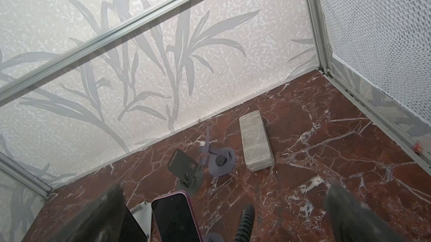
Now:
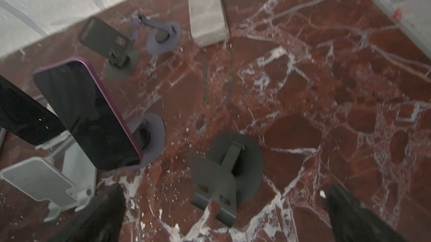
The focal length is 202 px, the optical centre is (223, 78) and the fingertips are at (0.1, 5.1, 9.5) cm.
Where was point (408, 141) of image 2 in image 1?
out of view
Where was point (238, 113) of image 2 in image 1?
[289, 239]
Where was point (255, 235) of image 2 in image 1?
out of view
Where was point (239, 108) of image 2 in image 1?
[289, 233]
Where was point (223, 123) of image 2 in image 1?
out of view
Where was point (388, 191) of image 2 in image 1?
out of view
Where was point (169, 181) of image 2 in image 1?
out of view
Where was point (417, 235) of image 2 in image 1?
out of view
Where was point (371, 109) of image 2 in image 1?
out of view
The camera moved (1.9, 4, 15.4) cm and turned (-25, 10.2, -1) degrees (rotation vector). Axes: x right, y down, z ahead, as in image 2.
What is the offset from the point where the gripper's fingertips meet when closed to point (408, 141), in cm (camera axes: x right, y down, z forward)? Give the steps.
In image 1: out of view, so can't triangulate
Estimated depth ≈ 23.5 cm
Right of the camera ≈ 21.6 cm
Down from the camera ≈ 6.9 cm
From the fingertips = (right, down, depth) - fingertips = (21.6, 6.9, 23.5) - (0.1, 5.1, 9.5) = (21.5, 1.8, 14.0) cm
Is that point where the fingertips would close? no
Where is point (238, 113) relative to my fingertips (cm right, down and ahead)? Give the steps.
In image 1: (289, 239)
Lens distortion: small, but non-square pixels can throw off triangulation
Estimated depth ≈ 31.0 cm
Right of the camera ≈ 2.3 cm
Down from the camera ≈ 5.1 cm
From the fingertips = (right, down, depth) - fingertips = (2.3, 5.1, 31.0) - (0.1, 5.1, 9.5) = (2.2, 0.0, 21.5) cm
Is that point where the fingertips would close? no
